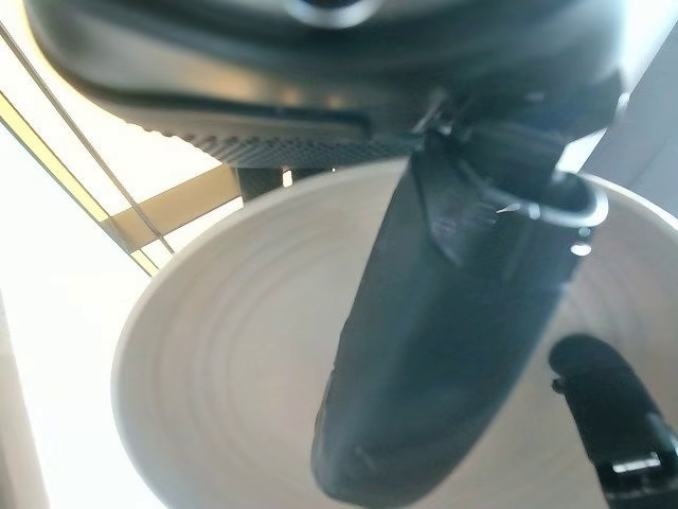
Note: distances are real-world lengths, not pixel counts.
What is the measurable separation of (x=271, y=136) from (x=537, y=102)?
0.156 feet

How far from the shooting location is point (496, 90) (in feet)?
0.170

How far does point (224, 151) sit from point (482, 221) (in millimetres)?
56

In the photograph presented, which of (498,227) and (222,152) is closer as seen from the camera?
(498,227)

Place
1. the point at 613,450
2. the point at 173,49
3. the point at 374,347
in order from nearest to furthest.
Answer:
1. the point at 173,49
2. the point at 374,347
3. the point at 613,450

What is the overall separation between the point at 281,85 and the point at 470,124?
0.032 meters

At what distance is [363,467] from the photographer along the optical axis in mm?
74

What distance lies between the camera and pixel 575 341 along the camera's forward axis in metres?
0.111

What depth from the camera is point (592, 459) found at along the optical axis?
0.088 metres

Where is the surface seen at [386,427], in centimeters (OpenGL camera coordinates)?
(0.7, -3.5, -7.2)

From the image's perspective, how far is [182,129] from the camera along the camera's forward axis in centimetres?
6.1

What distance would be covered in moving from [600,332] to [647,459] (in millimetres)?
38

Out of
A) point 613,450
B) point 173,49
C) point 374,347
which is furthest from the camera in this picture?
point 613,450

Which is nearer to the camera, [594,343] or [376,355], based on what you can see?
[376,355]

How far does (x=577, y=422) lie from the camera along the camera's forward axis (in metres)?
0.098

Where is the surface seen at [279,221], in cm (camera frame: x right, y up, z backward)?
(-2.0, 1.2, -8.5)

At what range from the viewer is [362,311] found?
6.8 centimetres

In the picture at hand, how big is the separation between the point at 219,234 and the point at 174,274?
23 millimetres

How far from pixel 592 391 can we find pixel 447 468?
0.193 ft

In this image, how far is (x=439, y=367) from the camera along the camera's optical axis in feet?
0.208

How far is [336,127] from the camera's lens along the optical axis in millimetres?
59

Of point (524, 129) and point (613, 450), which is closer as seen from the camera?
point (524, 129)

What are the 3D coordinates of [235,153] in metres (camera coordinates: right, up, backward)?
(-0.027, 0.026, -0.073)
